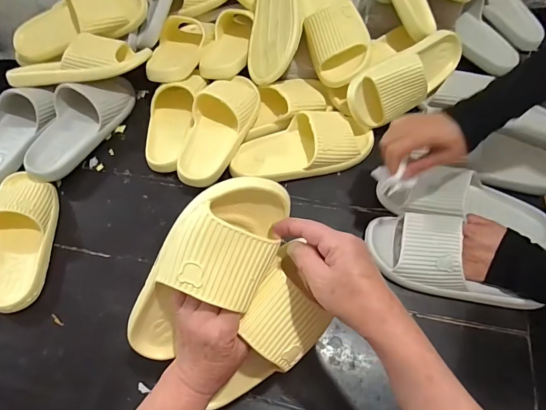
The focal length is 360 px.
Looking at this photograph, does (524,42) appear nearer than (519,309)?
No

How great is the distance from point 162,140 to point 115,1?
313mm

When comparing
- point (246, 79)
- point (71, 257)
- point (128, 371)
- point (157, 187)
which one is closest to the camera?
point (128, 371)

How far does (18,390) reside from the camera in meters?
0.458

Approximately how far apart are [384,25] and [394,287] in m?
0.520

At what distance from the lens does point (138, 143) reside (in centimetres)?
68.3

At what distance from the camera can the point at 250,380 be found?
40.8 cm

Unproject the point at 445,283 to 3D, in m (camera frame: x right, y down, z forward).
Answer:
(0.239, 0.110, 0.509)

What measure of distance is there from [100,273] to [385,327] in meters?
0.446

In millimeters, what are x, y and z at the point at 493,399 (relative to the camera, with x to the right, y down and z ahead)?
(291, 258, 481)

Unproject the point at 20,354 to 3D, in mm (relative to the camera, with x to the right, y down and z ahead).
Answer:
(-352, 208, 480)

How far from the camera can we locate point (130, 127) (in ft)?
2.293

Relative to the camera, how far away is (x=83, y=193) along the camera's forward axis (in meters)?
0.624

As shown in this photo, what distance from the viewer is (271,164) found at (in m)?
0.632

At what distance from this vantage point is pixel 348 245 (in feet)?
1.006

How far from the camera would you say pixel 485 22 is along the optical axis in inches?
31.75

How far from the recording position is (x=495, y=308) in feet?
1.742

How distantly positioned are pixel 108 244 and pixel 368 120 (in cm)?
49.2

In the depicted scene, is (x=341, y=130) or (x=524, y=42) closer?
(x=341, y=130)

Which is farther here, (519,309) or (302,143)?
(302,143)

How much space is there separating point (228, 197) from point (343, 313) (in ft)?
0.469

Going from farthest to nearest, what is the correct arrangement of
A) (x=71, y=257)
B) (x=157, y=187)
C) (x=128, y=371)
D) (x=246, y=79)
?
(x=246, y=79) > (x=157, y=187) > (x=71, y=257) > (x=128, y=371)

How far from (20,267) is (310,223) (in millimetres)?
463
